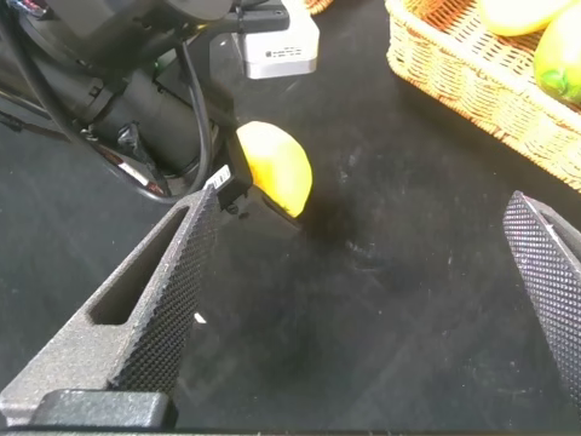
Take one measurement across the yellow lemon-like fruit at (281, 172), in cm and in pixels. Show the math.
Actual size ≈ 7.3 cm
Endpoints: (264, 122), (297, 216)
Apparent size = √((297 − 264)² + (216 − 122)²) = 100 px
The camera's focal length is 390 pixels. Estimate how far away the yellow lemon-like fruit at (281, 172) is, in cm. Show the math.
Depth = focal length × actual size / apparent size = 390 × 7.3 / 100 = 28.5 cm
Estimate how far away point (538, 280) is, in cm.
11.3
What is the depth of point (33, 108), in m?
0.18
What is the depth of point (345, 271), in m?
0.30
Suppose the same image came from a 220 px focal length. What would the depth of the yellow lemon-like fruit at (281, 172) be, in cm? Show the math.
Depth = focal length × actual size / apparent size = 220 × 7.3 / 100 = 16.1 cm
